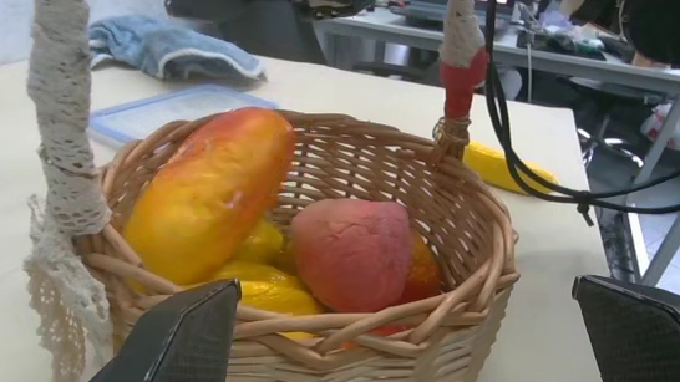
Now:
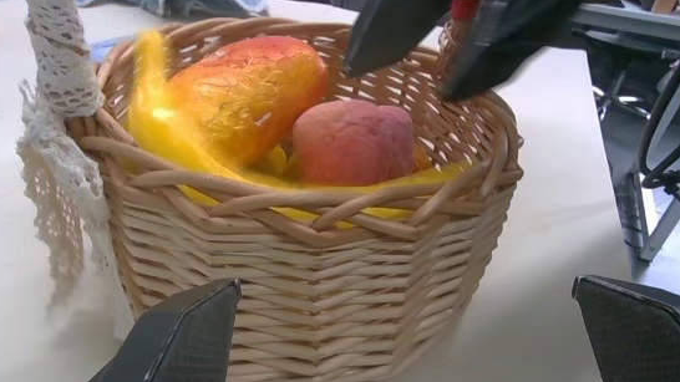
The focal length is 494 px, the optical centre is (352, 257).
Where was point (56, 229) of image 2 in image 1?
[59, 335]
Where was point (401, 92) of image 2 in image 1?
[397, 176]
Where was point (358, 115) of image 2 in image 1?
[358, 215]
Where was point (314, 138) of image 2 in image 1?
[315, 238]
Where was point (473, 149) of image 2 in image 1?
[468, 235]
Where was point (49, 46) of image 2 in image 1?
[60, 175]
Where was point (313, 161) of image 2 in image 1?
[313, 258]
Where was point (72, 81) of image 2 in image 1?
[81, 204]
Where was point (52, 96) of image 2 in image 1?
[61, 217]
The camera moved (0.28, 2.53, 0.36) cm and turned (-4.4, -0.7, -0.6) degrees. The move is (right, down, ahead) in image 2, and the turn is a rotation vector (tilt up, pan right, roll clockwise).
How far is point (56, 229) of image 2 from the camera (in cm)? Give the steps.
In image 1: (59, 335)
Lens distortion: small
Corrected for the turn = (59, 335) rotated by (4.4, 0.7, 0.6) degrees = (69, 293)
Shift in y = 293 - 229 = 64 px
Pixels from centre = 293 - 257 = 36 px
Depth = (focal length * move down - pixels from centre * move ahead) / shift = (494 * 2.53 - 36 * 0.36) / 64 = (1249.82 - 12.96) / 64 = 1236.86 / 64 = 19.3 cm
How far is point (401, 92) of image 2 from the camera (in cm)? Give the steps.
In image 1: (397, 176)
Lens distortion: small
Corrected for the turn = (397, 176) rotated by (4.4, 0.7, 0.6) degrees = (405, 137)
Shift in y = 137 - 92 = 45 px
Pixels from centre = 137 - 257 = -120 px
Depth = (focal length * move down - pixels from centre * move ahead) / shift = (494 * 2.53 - (-120) * 0.36) / 45 = (1249.82 - (-43.2)) / 45 = 1293.02 / 45 = 28.7 cm
